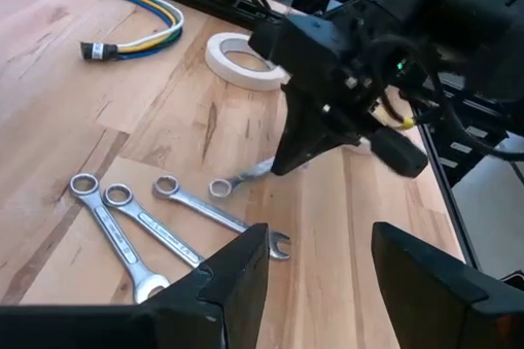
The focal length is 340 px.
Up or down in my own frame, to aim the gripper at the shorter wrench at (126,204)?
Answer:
down
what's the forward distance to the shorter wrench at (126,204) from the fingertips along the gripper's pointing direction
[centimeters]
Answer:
13.7cm
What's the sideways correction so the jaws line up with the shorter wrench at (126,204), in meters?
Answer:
0.139m to the left
